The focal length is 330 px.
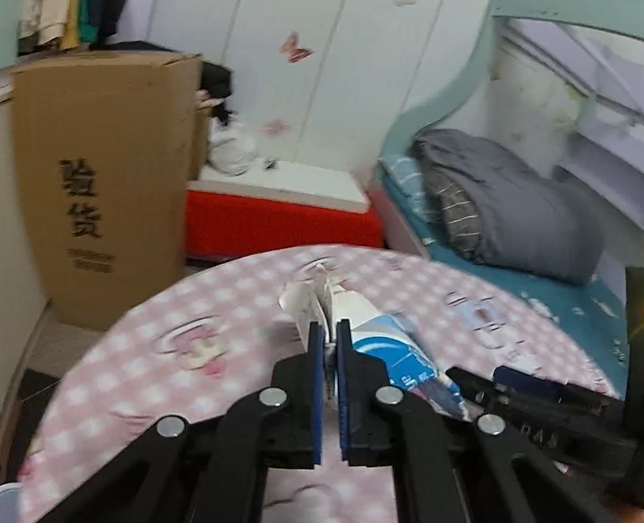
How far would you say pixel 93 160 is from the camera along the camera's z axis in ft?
1.883

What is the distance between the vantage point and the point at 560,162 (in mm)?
1530

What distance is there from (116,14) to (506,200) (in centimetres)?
143.0

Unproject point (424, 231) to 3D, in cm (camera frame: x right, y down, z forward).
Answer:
(35.4, -10.2, 109.2)

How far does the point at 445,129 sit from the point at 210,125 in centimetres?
97.7

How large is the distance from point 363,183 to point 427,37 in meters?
0.747

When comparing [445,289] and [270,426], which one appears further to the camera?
[445,289]

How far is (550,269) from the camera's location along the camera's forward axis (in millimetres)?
1031

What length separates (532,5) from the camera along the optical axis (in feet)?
2.475

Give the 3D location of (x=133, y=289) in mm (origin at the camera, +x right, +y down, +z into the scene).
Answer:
(-527, 83, 813)

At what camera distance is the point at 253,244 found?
120.4cm

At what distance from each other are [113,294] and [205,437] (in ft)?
3.059

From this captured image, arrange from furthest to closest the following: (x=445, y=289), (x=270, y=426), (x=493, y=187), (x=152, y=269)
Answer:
(x=493, y=187), (x=152, y=269), (x=445, y=289), (x=270, y=426)

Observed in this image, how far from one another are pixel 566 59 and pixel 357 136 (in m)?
1.249

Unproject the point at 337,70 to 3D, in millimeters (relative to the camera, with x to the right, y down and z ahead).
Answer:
(60, -766, 1164)

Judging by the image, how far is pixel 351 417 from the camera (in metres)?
0.076

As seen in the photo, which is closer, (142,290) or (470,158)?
(142,290)

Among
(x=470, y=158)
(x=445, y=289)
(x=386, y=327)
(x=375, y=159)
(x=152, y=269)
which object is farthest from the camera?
(x=375, y=159)

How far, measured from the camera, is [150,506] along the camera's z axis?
0.043 meters

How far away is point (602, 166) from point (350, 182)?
141.7 centimetres

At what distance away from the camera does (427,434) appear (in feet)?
0.217

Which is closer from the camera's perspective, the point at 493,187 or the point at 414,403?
the point at 414,403

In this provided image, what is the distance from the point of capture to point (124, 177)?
620 mm
